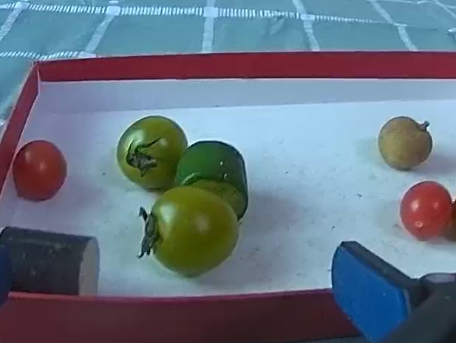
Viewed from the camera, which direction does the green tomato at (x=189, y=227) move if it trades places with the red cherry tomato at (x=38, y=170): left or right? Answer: Left
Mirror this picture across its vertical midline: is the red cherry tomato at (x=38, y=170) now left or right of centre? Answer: Right
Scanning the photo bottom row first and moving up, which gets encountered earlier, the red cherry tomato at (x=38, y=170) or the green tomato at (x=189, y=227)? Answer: The green tomato
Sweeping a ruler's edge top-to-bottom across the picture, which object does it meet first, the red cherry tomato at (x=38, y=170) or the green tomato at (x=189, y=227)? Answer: The red cherry tomato
